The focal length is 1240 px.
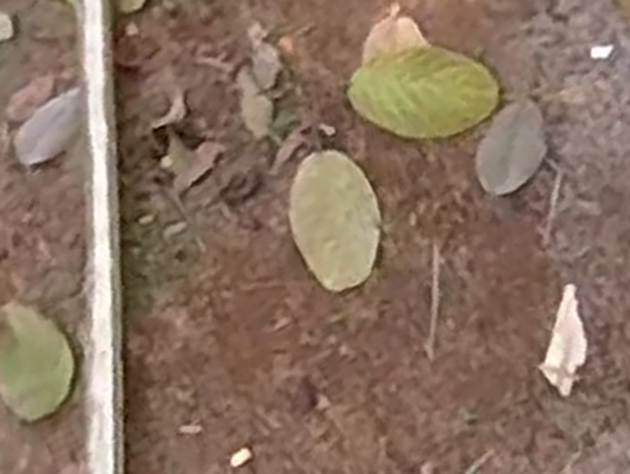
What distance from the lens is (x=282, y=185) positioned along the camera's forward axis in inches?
62.35

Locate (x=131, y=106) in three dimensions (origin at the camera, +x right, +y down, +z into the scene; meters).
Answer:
(-0.241, -0.172, 1.646)

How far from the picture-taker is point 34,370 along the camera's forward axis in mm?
1514

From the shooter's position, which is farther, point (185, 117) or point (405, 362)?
point (185, 117)

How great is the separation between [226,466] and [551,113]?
0.589 m

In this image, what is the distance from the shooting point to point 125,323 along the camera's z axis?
5.022ft

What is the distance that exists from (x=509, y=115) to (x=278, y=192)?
30.9 cm

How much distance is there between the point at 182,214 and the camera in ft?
5.202

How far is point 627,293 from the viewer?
4.815ft

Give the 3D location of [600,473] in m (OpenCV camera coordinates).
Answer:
(0.323, 0.266, 1.404)

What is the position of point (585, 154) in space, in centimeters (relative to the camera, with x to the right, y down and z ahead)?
(33.8, -10.3, 153.8)

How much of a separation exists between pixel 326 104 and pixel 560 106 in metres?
0.301

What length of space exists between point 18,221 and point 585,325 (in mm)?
721

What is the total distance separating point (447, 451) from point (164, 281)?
15.94 inches

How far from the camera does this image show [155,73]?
1.656 metres

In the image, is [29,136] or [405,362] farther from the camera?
[29,136]

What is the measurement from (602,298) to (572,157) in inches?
7.33

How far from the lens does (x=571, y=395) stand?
1.437 m

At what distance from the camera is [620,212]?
1.506m

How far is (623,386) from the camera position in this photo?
1435 millimetres

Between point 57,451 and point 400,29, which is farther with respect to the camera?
point 400,29
